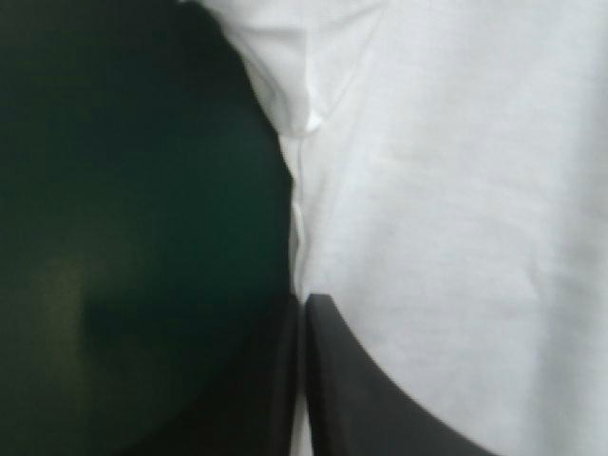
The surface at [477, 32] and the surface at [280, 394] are 10.2 cm apart.
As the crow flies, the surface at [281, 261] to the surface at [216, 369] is 3.3 cm.
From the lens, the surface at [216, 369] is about 12.2 cm away.
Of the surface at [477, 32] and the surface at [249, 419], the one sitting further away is the surface at [477, 32].
